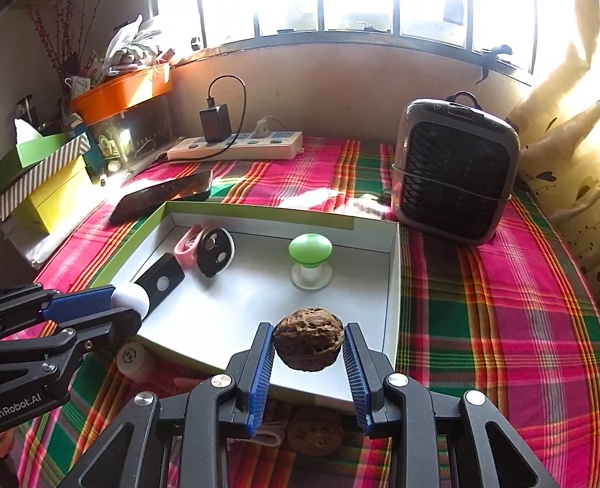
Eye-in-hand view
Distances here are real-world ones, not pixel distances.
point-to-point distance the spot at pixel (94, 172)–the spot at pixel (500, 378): 78.9 centimetres
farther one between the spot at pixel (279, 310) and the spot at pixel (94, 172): the spot at pixel (94, 172)
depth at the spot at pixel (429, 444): 4.5 centimetres
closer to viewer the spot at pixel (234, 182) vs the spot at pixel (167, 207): the spot at pixel (167, 207)
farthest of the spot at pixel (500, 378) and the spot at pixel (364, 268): the spot at pixel (364, 268)
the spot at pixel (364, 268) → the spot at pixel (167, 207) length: 21.3 centimetres
